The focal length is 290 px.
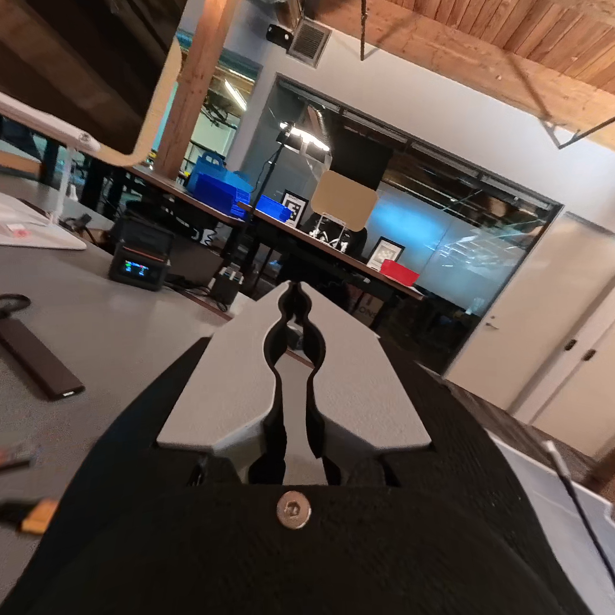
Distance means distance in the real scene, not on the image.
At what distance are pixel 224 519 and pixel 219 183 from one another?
6.596ft

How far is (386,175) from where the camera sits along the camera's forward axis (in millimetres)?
3672

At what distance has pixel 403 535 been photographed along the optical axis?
0.156 ft

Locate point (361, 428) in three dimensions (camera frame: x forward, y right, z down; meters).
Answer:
(0.068, 0.012, 0.029)

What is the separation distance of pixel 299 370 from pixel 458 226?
3.837 m

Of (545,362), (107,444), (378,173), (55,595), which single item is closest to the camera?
(55,595)

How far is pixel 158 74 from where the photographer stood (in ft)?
1.465

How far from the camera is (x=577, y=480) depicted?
2794mm

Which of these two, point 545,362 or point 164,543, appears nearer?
point 164,543

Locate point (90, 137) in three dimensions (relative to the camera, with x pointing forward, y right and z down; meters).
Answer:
(0.405, -0.312, -0.244)

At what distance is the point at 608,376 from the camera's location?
11.857ft

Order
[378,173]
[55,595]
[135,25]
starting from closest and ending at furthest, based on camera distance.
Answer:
[55,595], [135,25], [378,173]

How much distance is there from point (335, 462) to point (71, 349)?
11.62 inches

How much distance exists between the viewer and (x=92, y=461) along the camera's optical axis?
60 mm

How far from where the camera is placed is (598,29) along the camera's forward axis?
2.546 metres

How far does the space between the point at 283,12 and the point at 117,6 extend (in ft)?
13.064

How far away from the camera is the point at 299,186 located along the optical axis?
383.3 centimetres

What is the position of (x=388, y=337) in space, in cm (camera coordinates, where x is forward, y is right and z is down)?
(406.1, 112.2, 42.2)

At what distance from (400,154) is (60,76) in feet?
12.674

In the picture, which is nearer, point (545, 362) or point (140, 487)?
point (140, 487)

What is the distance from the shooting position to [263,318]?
105 mm

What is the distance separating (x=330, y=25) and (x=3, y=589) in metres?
4.685

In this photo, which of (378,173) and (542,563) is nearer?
(542,563)
